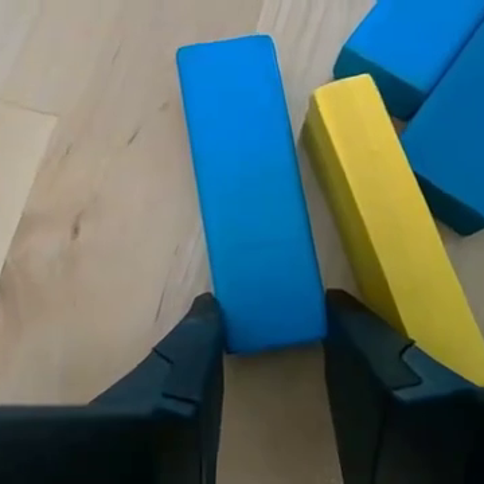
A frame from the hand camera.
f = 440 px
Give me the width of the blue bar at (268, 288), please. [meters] Just about 0.023 meters.
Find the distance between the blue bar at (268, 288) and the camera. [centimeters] Around 9.4 centimeters.
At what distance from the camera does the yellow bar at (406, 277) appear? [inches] 3.4 inches or so.
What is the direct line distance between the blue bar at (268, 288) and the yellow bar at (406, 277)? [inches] That's roughly 1.1 inches.
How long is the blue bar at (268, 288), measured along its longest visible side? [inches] Around 2.8 inches, longest side.
